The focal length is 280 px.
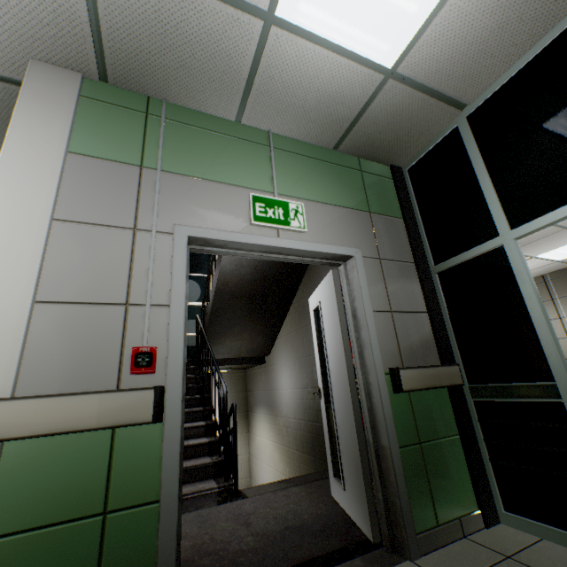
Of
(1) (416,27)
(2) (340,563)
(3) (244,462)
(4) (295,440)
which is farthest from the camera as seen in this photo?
(3) (244,462)

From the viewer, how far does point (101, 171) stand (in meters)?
1.86

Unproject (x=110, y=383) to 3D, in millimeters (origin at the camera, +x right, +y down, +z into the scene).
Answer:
(-909, 523, 1487)

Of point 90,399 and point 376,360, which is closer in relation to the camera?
point 90,399

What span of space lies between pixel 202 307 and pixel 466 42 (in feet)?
18.9

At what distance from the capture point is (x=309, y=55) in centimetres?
203

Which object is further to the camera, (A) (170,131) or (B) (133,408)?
(A) (170,131)

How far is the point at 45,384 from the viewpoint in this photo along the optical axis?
1.38 meters

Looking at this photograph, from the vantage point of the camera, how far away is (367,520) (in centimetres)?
205

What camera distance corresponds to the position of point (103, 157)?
74.6 inches

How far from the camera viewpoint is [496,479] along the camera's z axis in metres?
2.17

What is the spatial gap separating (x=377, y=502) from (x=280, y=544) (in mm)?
778

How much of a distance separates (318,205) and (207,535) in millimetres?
2897

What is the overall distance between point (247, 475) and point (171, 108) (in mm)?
7817

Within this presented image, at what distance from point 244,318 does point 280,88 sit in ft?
12.8

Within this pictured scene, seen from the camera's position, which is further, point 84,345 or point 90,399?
point 84,345

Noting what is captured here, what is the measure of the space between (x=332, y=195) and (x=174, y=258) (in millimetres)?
1572

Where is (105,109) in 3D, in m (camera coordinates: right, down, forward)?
(-1.27, -1.24, 2.02)

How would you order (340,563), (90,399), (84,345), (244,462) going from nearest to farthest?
(90,399), (84,345), (340,563), (244,462)

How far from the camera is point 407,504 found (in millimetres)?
1878

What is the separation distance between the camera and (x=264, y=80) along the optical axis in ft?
7.09

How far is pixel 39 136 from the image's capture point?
1.75m

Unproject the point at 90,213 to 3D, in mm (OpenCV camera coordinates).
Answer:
(-1182, -427, 1739)
